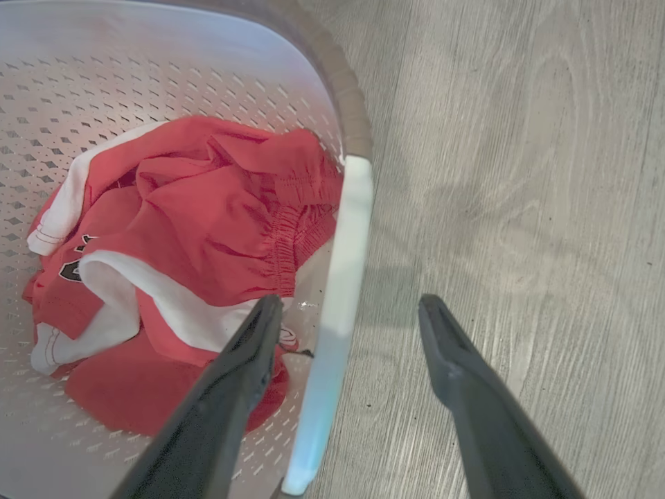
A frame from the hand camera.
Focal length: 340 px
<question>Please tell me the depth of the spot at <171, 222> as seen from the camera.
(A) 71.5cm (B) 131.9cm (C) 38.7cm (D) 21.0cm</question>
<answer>(D)</answer>
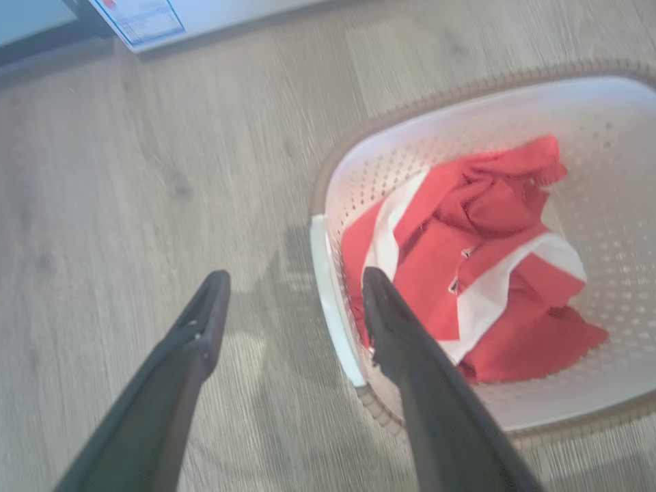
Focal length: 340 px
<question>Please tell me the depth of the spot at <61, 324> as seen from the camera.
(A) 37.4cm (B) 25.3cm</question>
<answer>(A)</answer>
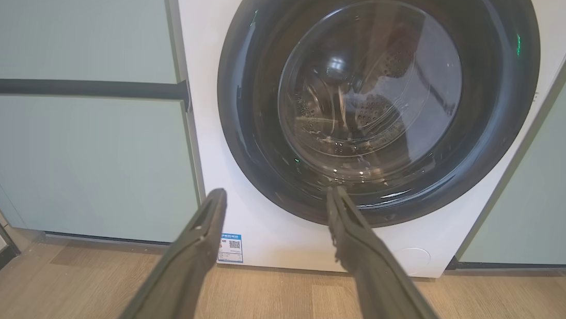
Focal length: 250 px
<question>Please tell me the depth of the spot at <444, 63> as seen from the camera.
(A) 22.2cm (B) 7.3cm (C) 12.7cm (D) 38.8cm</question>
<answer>(D)</answer>
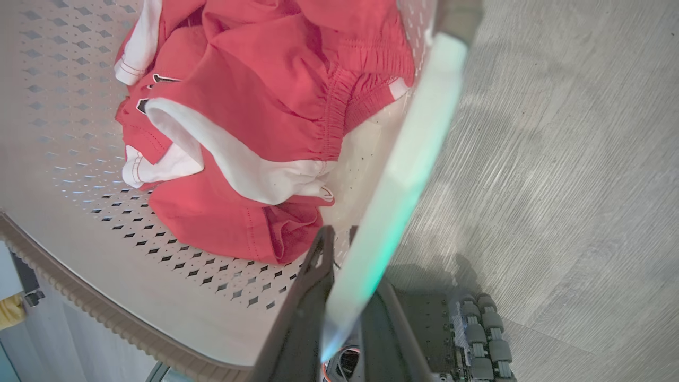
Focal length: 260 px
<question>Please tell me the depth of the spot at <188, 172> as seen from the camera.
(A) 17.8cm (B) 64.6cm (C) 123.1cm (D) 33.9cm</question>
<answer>(A)</answer>
